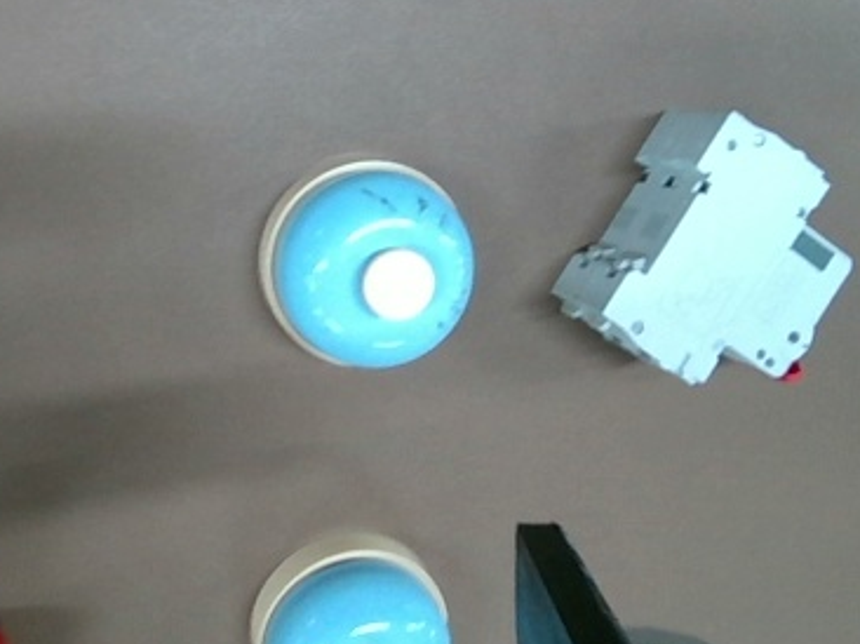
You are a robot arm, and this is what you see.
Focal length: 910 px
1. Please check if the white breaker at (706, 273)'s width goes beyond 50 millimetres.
Yes.
